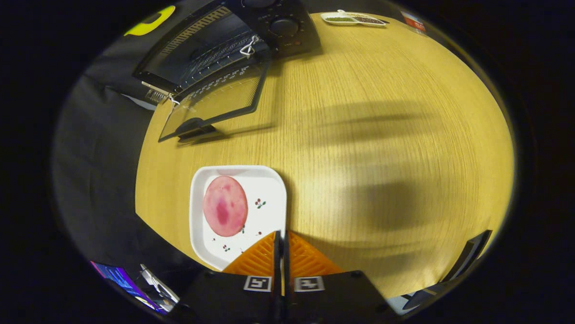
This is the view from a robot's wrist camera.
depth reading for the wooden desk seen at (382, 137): 13.3cm
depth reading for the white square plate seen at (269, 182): 16.8cm
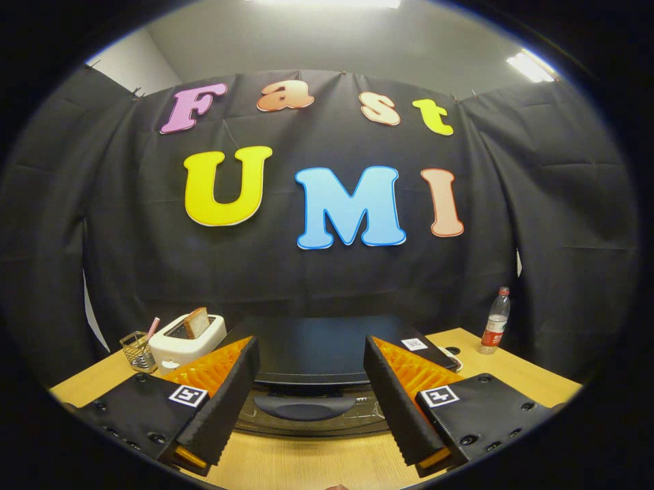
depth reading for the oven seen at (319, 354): 27.0cm
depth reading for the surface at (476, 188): 77.1cm
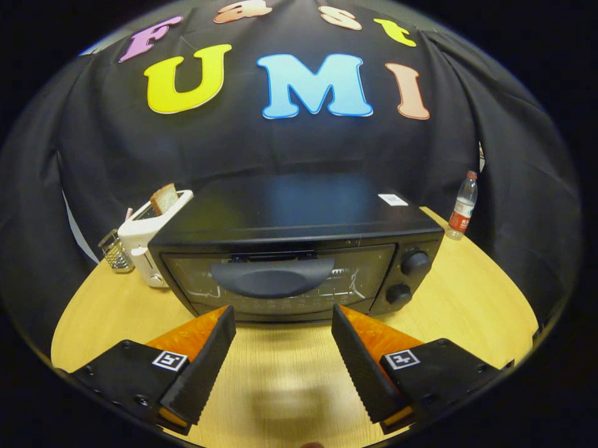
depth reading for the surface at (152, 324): 23.5cm
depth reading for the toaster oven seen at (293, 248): 17.2cm
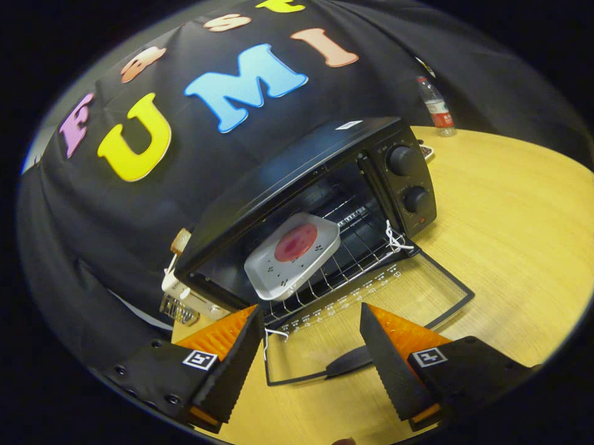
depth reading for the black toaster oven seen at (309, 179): 18.6cm
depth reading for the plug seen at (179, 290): 32.7cm
